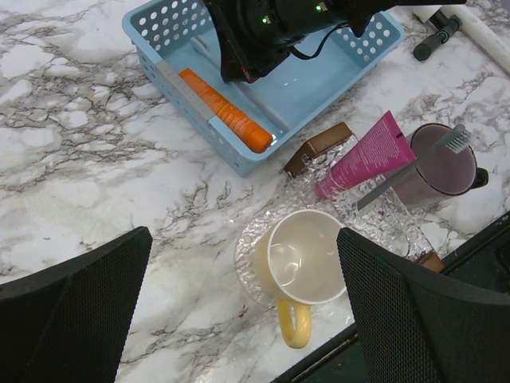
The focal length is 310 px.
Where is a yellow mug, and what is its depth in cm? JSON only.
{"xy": [296, 261], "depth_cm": 37.0}
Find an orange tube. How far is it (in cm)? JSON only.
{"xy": [247, 129], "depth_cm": 37.4}
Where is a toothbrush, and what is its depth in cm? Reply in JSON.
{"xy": [457, 140], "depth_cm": 23.6}
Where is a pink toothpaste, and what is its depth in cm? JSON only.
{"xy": [383, 151], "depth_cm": 27.2}
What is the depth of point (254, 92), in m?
0.423
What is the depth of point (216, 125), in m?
0.308
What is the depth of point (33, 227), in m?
0.318
